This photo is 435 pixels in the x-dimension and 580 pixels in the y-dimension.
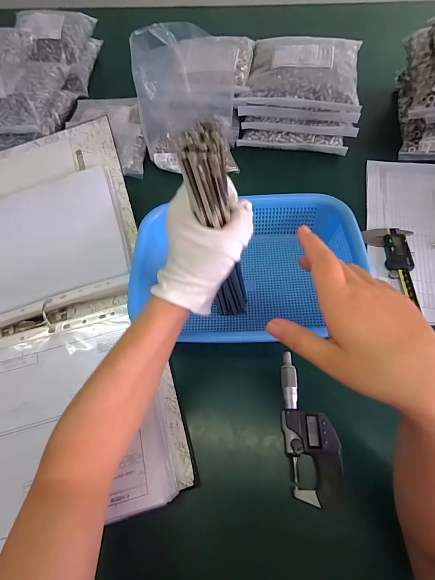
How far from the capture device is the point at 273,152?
0.567 metres

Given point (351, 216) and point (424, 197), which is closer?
point (351, 216)

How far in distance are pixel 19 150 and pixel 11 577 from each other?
612mm

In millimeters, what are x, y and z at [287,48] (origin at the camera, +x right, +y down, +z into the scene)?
(118, -410, 520)

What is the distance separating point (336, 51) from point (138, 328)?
1.806 ft

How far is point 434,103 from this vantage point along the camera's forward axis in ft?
1.475

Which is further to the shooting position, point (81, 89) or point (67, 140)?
point (81, 89)

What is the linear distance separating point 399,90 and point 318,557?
0.767 metres

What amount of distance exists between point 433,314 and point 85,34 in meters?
0.879

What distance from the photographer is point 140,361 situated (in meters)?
0.263

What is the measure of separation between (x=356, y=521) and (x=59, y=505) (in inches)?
12.81

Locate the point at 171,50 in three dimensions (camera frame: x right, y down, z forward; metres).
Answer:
(-0.066, -0.344, 0.441)

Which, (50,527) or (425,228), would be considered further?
(425,228)

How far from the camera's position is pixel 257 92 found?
1.608 ft

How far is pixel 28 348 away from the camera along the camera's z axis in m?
0.393

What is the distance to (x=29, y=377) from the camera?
375mm

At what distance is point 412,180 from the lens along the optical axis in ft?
1.660

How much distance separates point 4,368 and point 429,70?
736mm

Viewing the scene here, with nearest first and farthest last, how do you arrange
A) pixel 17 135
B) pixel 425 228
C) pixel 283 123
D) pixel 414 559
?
pixel 414 559
pixel 425 228
pixel 283 123
pixel 17 135

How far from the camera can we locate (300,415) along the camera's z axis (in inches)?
13.31

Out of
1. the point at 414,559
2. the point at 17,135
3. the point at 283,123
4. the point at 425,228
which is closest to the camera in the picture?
the point at 414,559

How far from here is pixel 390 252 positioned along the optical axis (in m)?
0.434

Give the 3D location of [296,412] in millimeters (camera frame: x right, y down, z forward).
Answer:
(89, 137, 345)
